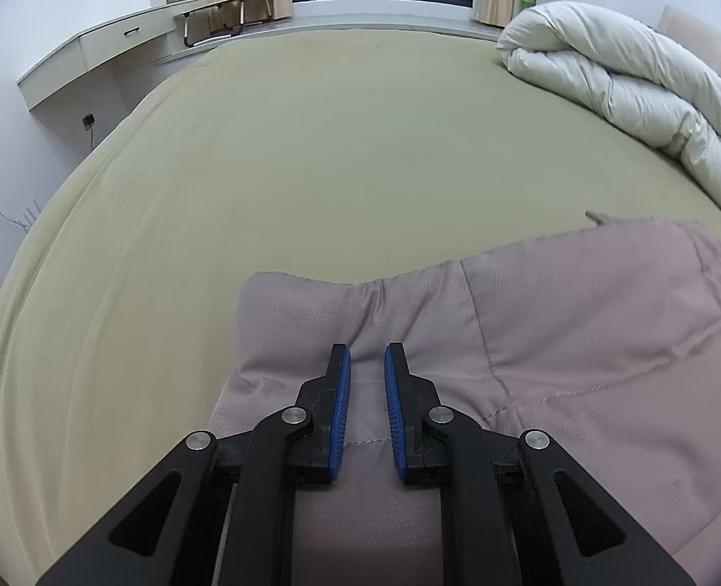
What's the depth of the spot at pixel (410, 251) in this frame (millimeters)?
About 159 millimeters.
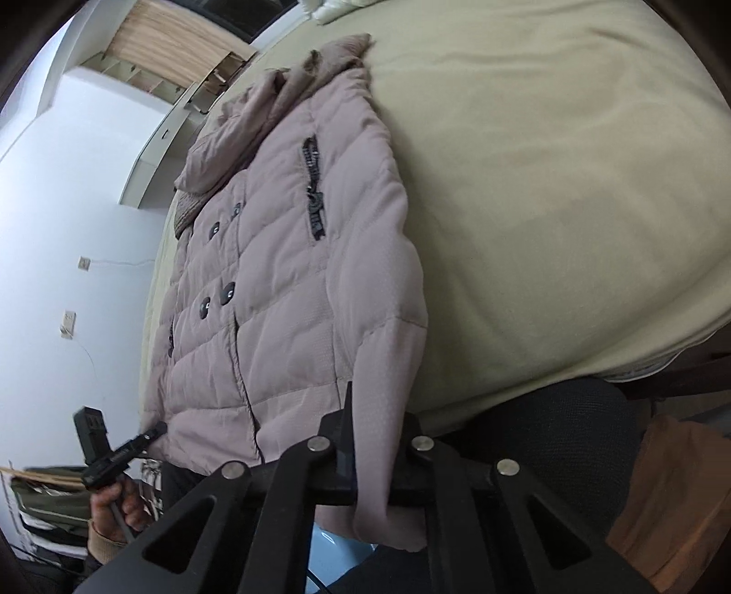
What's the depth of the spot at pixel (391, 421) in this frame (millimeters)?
About 83 millimeters.
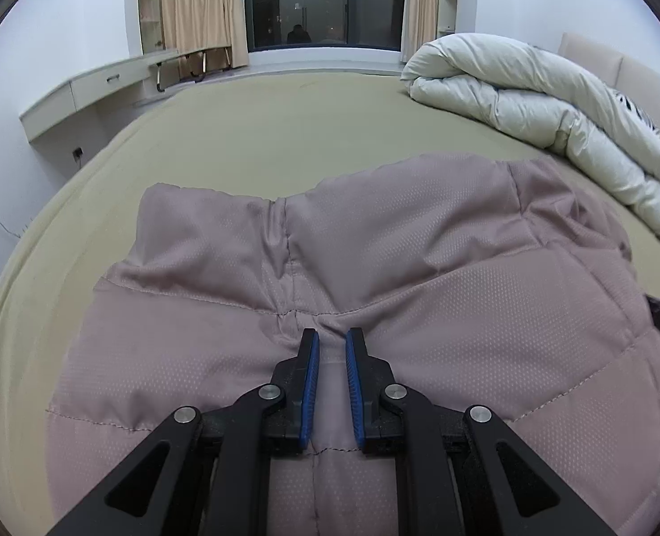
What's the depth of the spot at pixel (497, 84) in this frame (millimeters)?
About 481 millimeters.
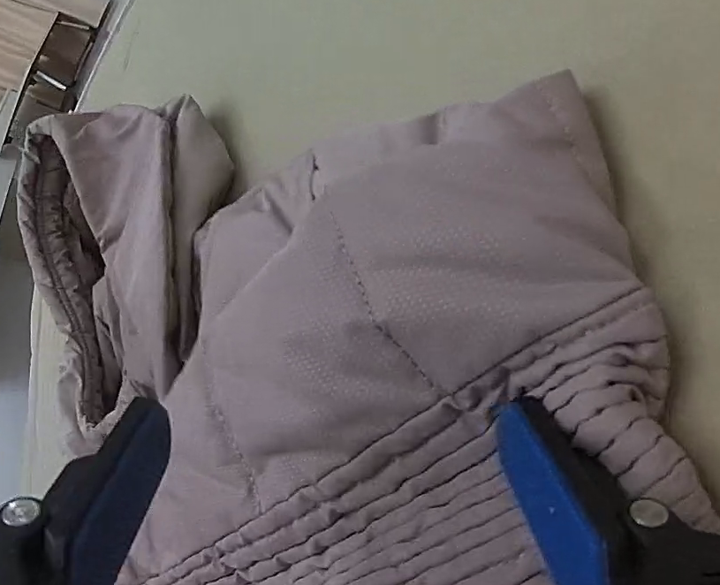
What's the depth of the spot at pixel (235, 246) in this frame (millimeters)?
About 214 millimeters.
